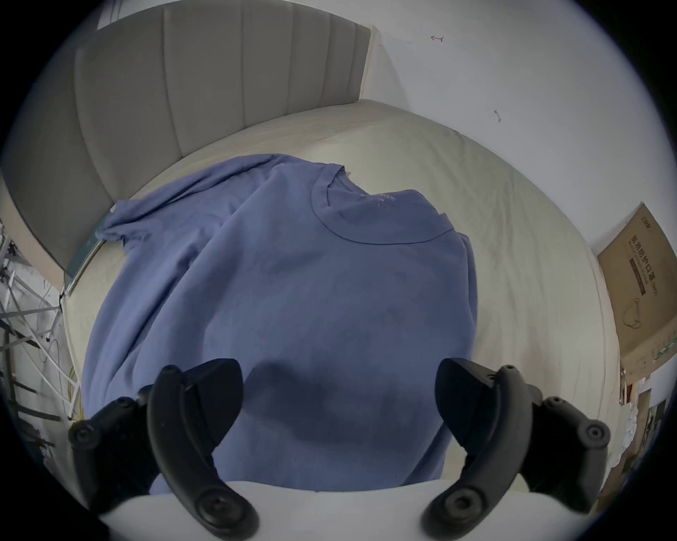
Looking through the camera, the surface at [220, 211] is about 192 mm away.
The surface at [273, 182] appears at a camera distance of 214 mm.
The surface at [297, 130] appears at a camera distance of 346 mm.
